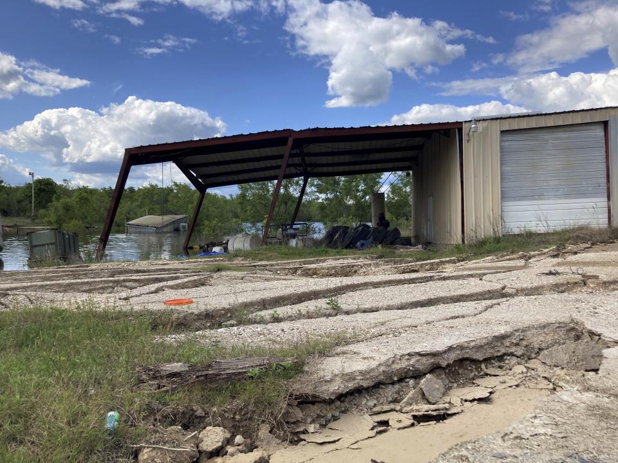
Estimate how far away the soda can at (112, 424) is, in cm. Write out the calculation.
Endpoints: (114, 410), (109, 435)
True size ~ 15.5 cm
Apparent size = sqrt((114 - 109)**2 + (435 - 410)**2) = 25 px
Focal length ~ 430 px
Distance from the camera = focal length * true size / apparent size = 430 * 15.5 / 25 = 266.6 cm
